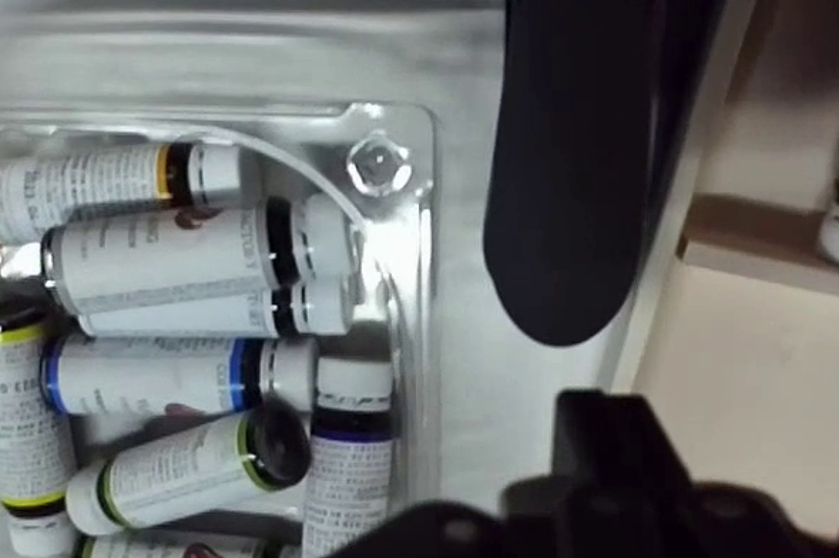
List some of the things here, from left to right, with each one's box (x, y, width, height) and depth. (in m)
- small labeled bottle: [41, 194, 315, 122]; 0.260 m
- small labeled bottle: [43, 335, 273, 83]; 0.296 m
- small labeled bottle: [67, 403, 244, 132]; 0.284 m
- small labeled bottle: [78, 276, 278, 61]; 0.280 m

